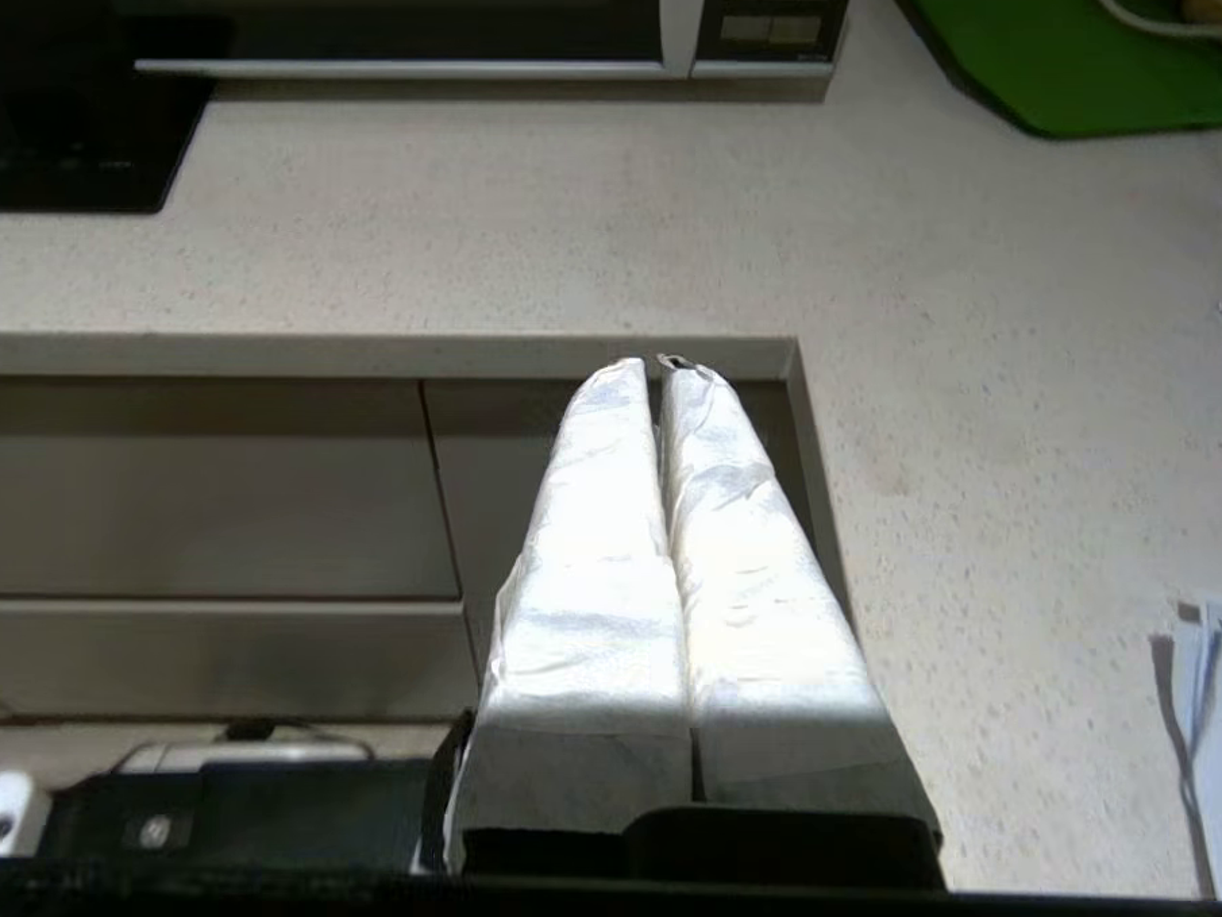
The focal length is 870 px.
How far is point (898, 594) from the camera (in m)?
0.406
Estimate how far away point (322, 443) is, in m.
0.592
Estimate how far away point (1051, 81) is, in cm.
63.4
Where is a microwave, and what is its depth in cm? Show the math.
Pixel: (458, 11)
Edges: (118, 14), (844, 14)
Span in pixels = 844 − 118 = 726 px
Real span ≈ 47.0 cm
Distance = focal length × real span ÷ span in pixels = 870 × 47.0 ÷ 726 = 56.3 cm
